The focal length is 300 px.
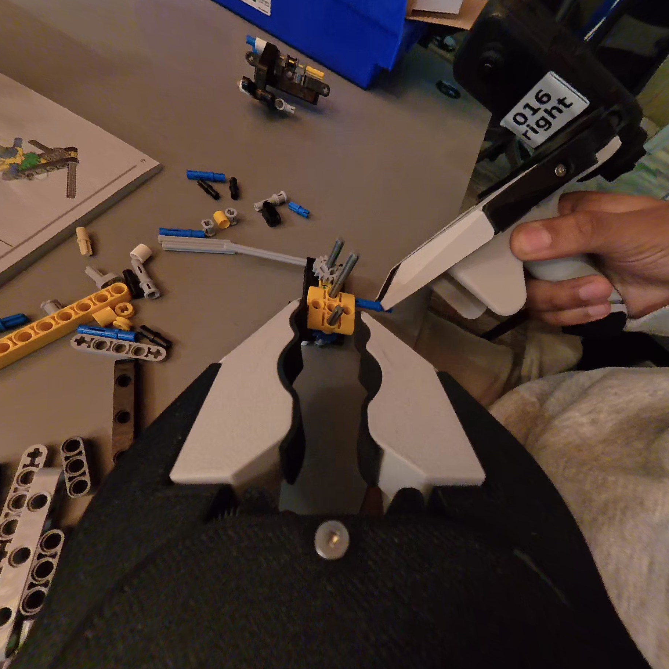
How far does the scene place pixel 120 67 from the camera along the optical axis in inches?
8.97

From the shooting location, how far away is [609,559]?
0.11 m

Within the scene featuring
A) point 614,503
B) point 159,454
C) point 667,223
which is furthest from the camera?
point 667,223

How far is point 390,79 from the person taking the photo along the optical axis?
34.4cm

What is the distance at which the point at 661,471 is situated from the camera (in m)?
0.12

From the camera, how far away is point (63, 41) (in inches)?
8.73

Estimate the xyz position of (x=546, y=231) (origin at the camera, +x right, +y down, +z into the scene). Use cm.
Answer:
(10.7, -5.2, 14.9)

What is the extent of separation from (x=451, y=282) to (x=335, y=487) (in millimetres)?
137

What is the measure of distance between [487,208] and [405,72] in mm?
342

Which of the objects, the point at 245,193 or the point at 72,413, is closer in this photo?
the point at 72,413

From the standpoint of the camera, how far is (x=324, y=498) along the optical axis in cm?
14.0

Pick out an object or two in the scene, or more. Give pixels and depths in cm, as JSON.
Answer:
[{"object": "open instruction booklet", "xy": [42, 176], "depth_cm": 16.7}, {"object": "blue bin", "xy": [328, 24], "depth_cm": 28.2}, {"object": "small dark sub-assembly", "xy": [284, 77], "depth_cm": 25.3}, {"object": "long yellow holed beam", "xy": [57, 325], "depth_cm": 13.4}, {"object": "smooth grey desk", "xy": [385, 184], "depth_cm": 25.8}, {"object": "small lego assembly", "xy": [329, 308], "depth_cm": 15.1}]

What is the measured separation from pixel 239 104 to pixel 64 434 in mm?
265

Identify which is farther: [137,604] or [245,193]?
[245,193]

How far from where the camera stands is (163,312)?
0.16 metres

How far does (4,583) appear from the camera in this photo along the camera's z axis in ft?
0.32

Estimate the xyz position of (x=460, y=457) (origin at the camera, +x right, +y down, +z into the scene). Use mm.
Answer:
(29, 28, 67)

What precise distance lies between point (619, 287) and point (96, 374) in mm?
293
